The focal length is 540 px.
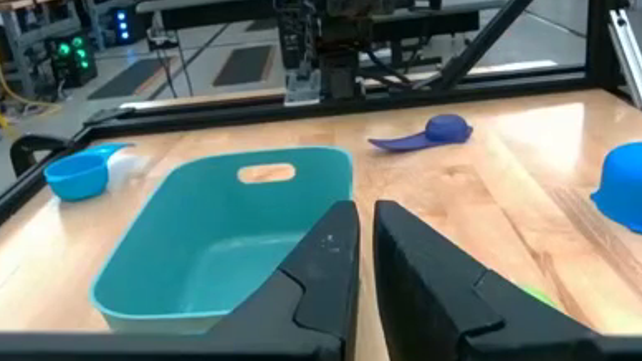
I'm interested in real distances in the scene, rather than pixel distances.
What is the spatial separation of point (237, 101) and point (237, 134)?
0.324ft

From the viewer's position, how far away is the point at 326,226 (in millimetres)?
94

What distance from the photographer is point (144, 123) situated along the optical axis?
751 mm

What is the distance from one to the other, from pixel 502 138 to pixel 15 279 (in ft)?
1.65

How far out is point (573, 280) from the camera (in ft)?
1.22

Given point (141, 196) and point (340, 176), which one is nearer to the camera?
point (340, 176)

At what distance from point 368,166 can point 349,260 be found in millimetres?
504

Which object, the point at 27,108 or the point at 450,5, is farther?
the point at 27,108

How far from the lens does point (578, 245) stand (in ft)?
1.34

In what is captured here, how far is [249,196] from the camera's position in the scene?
1.455 ft

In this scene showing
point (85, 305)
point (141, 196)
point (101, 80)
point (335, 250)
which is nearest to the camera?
point (335, 250)

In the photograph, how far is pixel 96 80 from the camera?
14.848 ft

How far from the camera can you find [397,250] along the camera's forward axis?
0.09 metres

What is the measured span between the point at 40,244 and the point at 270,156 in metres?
0.24

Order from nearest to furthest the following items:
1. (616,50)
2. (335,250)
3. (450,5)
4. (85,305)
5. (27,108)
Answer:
(335,250) < (85,305) < (616,50) < (450,5) < (27,108)

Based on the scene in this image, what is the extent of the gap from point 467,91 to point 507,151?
18.1 centimetres

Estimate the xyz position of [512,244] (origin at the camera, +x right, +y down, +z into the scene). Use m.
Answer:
(0.148, 0.049, 0.419)

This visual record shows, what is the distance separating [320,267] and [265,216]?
14.75 inches

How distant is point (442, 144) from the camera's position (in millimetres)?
611

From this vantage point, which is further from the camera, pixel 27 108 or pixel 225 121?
pixel 27 108

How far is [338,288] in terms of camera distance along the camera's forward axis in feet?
0.23

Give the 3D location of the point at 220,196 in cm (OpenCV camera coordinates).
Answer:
(-8.2, 1.2, 44.1)

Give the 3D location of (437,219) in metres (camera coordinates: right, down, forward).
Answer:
(0.100, 0.033, 0.464)
